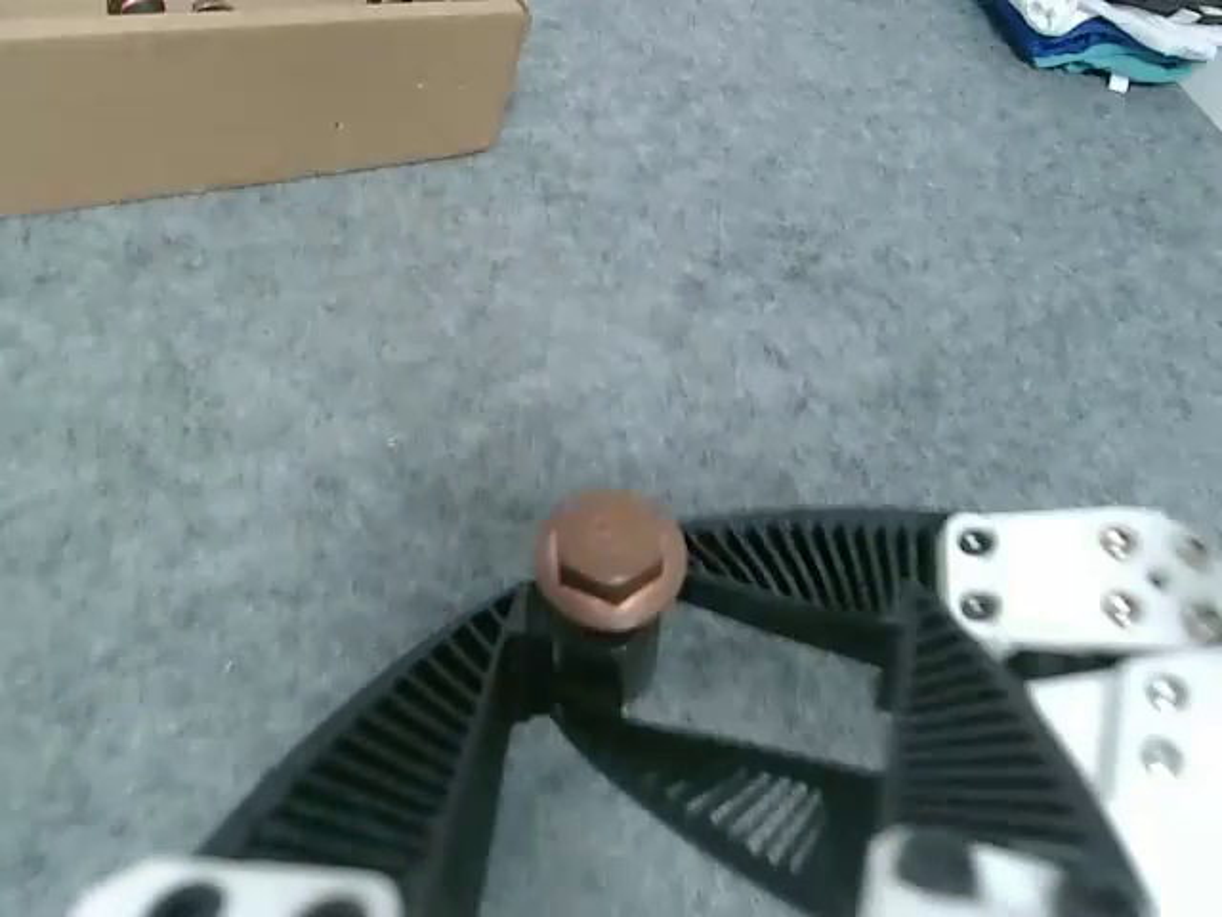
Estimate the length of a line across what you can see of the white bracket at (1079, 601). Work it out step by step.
True size ≈ 2.1 cm
Edges: (1076, 509), (1082, 655)
Apparent size = √((1082 − 1076)² + (655 − 509)²) = 146 px
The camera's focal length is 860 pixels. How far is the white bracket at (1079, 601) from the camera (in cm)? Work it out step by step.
Depth = focal length × true size ÷ apparent size = 860 × 2.1 ÷ 146 = 12.4 cm
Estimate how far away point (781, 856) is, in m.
0.124
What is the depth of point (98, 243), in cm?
29.0
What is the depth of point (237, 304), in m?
0.294
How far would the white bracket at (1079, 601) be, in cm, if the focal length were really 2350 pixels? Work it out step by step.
Depth = focal length × true size ÷ apparent size = 2350 × 2.1 ÷ 146 = 33.8 cm
